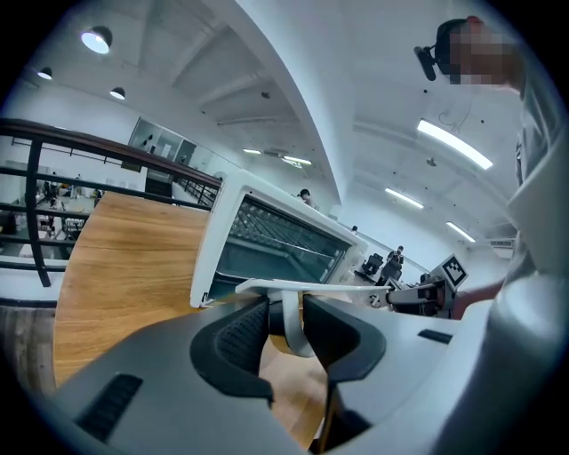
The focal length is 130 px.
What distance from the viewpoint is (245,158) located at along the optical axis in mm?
5624

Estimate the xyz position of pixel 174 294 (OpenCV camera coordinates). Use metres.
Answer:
(-0.227, 0.136, 0.221)

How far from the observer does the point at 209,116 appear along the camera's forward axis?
388.8 centimetres

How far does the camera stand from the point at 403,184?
3.300 metres

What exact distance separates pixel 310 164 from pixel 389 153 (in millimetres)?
2822

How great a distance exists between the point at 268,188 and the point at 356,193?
545.0cm

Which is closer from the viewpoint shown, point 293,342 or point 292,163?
point 293,342

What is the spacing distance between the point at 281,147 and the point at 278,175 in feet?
4.050

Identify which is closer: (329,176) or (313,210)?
(313,210)

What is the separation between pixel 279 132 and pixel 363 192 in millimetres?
3683

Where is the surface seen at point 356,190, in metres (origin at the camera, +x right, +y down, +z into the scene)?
(2.799, -1.516, 4.668)

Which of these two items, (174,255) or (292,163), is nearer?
(174,255)

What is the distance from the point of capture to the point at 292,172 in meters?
5.646

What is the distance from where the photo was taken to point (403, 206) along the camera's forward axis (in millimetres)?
3833

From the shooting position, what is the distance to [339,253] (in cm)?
38.0

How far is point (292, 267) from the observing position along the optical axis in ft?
1.523

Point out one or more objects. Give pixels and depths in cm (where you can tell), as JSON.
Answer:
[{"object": "door handle", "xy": [289, 324], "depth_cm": 8.5}, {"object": "oven", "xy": [268, 241]}]

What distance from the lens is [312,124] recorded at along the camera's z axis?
4.822 ft
